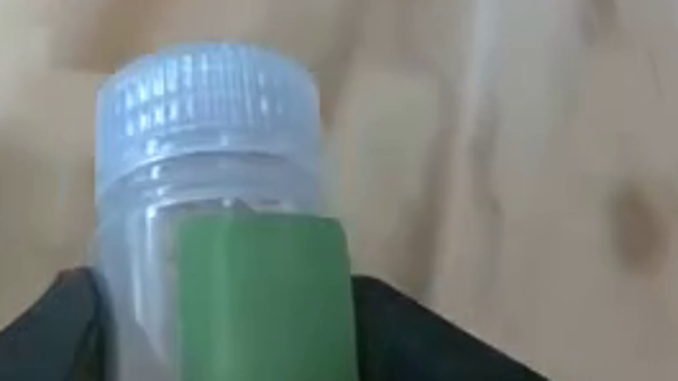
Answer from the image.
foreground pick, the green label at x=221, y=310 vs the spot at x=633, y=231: the green label at x=221, y=310
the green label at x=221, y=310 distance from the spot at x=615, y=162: 28 cm
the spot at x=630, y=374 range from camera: 29 cm
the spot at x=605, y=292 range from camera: 31 cm
